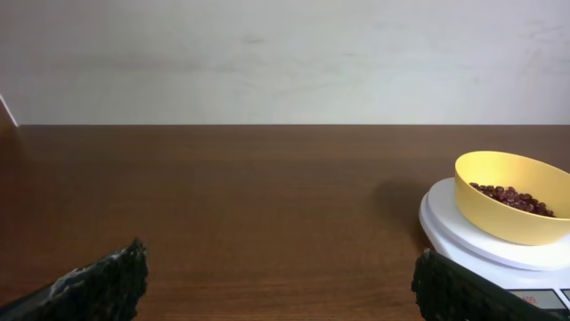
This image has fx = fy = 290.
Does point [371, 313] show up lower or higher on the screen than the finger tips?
lower
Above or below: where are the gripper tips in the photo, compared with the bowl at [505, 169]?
below
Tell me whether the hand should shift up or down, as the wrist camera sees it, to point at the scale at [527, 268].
down
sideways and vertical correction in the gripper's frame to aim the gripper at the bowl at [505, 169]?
right by 261 millimetres and down by 87 millimetres
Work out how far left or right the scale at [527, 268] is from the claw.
right by 227 millimetres
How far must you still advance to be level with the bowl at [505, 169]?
about 231 millimetres
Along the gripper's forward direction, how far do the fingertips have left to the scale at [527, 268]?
about 126 millimetres
